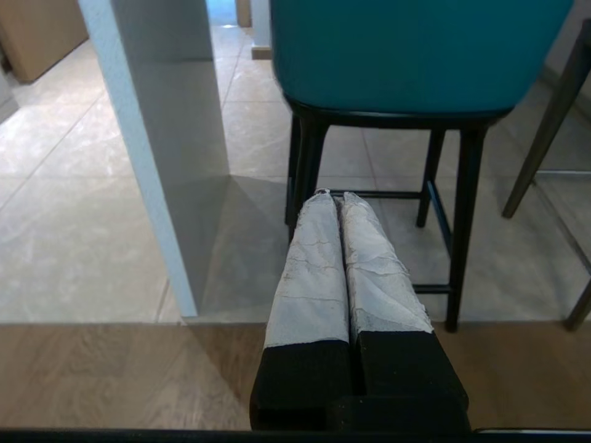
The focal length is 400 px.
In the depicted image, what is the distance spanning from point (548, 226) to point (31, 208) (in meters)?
1.704

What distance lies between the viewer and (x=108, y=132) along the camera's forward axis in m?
1.726

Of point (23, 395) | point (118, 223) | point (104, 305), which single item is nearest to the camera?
point (23, 395)

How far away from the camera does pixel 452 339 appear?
96.8 cm

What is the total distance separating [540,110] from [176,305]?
1856mm

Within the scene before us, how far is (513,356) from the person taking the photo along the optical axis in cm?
93.2

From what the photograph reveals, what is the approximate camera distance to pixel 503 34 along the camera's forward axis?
1.667 feet

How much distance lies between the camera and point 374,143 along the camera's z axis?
1.671 m

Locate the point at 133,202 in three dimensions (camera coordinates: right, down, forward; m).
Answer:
(-0.549, -0.066, 1.363)

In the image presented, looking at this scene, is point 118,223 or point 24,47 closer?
point 118,223

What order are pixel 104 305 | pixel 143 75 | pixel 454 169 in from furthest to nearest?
pixel 454 169
pixel 104 305
pixel 143 75

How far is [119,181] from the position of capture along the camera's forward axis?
1.450m

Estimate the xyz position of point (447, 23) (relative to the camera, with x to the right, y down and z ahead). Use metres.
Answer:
(0.189, -0.246, 0.494)

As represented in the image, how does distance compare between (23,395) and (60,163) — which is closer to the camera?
(23,395)

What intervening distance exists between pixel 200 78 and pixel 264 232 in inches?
19.15

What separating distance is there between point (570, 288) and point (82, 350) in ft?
4.190

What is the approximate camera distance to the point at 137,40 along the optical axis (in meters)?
0.626

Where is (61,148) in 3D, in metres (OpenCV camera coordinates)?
(-0.949, -0.297, 1.628)

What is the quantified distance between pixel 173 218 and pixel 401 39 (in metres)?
0.542

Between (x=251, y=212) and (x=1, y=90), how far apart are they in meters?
1.360

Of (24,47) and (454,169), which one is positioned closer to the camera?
(454,169)

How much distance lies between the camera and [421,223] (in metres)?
1.262

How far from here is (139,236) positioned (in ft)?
4.054
